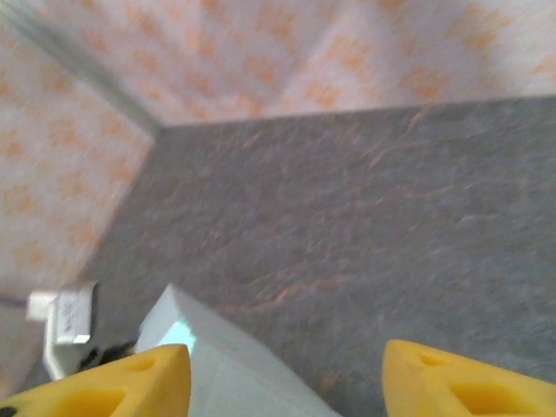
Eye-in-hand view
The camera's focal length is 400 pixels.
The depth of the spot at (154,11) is 54cm.
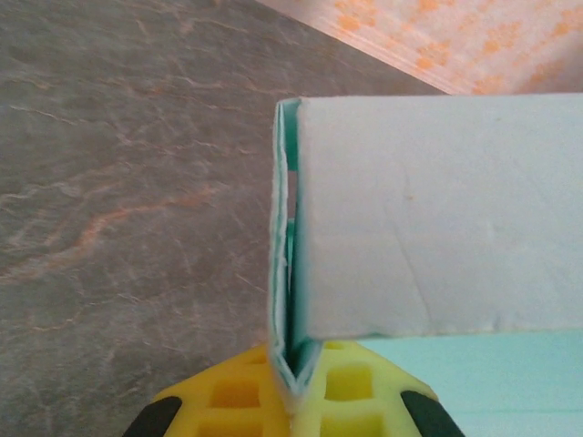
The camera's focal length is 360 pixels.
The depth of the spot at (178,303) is 20cm.
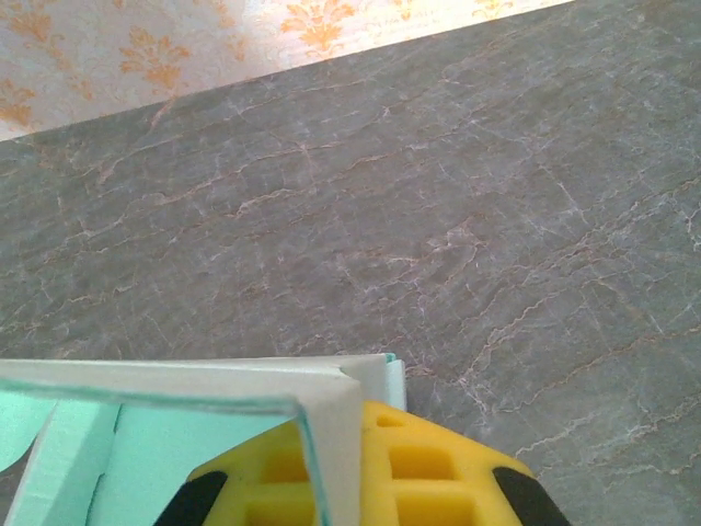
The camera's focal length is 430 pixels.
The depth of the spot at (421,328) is 22cm.
